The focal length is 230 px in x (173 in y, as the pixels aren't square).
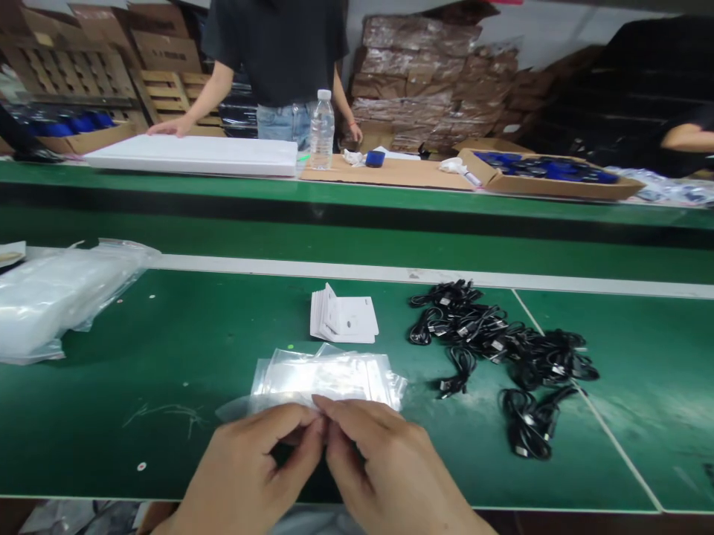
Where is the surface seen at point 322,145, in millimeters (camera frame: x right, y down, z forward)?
(-96, -437, 622)

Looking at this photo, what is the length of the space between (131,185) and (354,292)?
0.743 metres

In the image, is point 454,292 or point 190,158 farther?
point 190,158

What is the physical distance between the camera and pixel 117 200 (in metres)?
0.563

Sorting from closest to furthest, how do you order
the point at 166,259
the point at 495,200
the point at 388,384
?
the point at 388,384 < the point at 166,259 < the point at 495,200

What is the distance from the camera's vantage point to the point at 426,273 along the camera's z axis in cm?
42.0

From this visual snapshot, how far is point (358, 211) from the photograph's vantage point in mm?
620

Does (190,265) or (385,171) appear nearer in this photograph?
(190,265)

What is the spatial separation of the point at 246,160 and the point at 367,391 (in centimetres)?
73.5

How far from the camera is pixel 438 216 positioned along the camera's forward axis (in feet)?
2.178

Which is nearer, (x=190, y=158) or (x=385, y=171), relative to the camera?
(x=190, y=158)

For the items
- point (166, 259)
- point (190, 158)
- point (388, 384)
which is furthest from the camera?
point (190, 158)

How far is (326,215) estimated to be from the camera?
61.5cm

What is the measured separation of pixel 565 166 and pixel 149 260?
122.1cm

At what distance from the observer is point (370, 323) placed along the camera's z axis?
0.316 metres

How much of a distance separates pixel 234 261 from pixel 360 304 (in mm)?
229

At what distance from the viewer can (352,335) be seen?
301 millimetres

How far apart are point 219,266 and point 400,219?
0.485m

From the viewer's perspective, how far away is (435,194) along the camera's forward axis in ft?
2.257

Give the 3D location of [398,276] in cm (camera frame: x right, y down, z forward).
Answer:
(6.9, 2.0, 40.4)

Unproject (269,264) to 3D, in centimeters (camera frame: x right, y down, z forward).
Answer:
(-14.7, -0.7, 37.5)

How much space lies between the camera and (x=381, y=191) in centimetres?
66.7

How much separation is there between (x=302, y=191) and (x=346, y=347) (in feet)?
1.783
